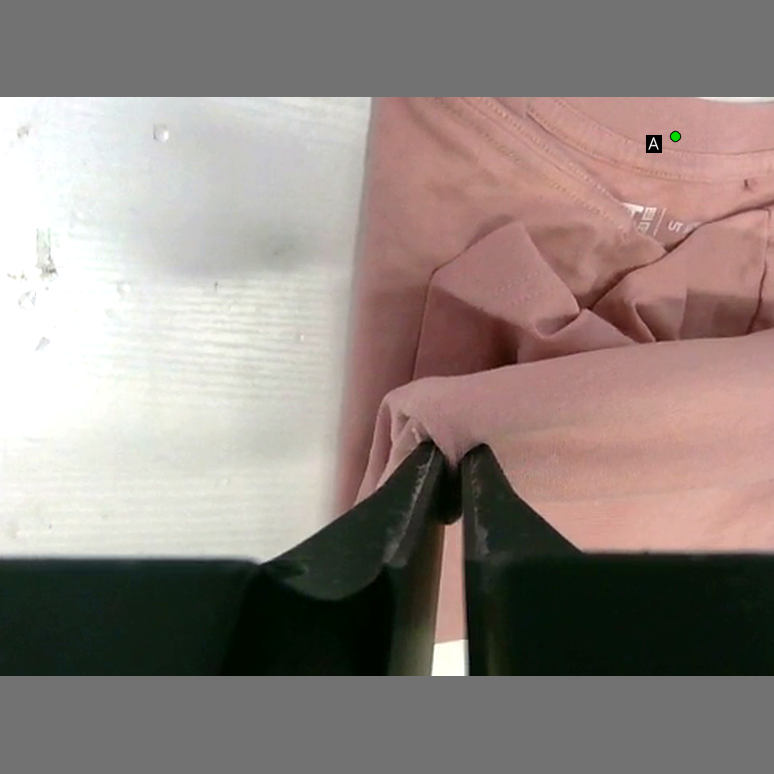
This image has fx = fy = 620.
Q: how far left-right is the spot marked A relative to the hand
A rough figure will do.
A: 74 millimetres right
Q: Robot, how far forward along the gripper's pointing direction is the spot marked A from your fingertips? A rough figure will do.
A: 124 millimetres
